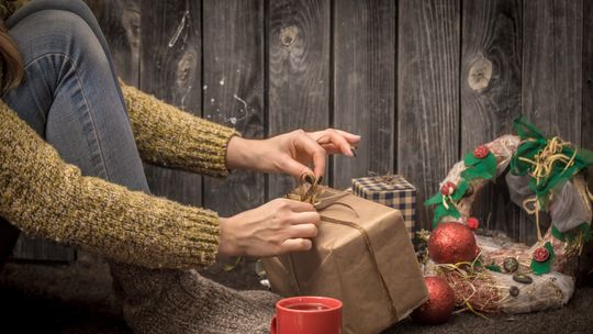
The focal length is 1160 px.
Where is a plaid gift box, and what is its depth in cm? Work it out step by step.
Location: (390, 195)
Opposite edges: (353, 179), (415, 210)
Size in pixels = √((415 − 353)² + (210 − 179)²) = 69 px
True size ≈ 10.7 cm
Depth = focal length × true size ÷ size in pixels = 1160 × 10.7 ÷ 69 = 179.9 cm
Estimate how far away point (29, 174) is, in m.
1.292
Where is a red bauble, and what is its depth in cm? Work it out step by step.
Location: (452, 244)
Opposite edges: (428, 243), (477, 245)
Size in pixels = √((477 − 428)² + (245 − 243)²) = 49 px
True size ≈ 6.9 cm
Depth = focal length × true size ÷ size in pixels = 1160 × 6.9 ÷ 49 = 163.3 cm
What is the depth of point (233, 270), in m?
1.888
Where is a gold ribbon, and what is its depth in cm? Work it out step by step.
Location: (334, 201)
Opposite edges: (301, 176), (398, 319)
Size in pixels = √((398 − 301)² + (319 − 176)²) = 173 px
True size ≈ 21.2 cm
Depth = focal length × true size ÷ size in pixels = 1160 × 21.2 ÷ 173 = 142.2 cm
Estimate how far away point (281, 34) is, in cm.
190.8
